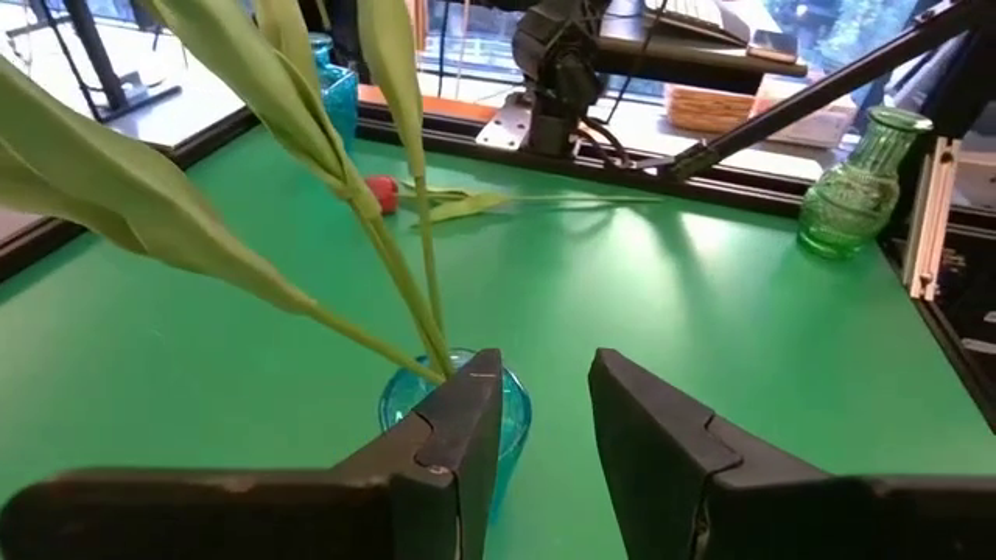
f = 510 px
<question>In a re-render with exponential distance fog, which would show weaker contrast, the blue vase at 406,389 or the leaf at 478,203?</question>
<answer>The leaf.</answer>
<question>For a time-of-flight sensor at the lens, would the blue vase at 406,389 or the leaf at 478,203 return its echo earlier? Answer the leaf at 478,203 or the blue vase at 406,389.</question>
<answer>The blue vase.</answer>
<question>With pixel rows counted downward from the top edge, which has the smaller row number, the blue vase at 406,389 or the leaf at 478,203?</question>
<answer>The leaf.</answer>
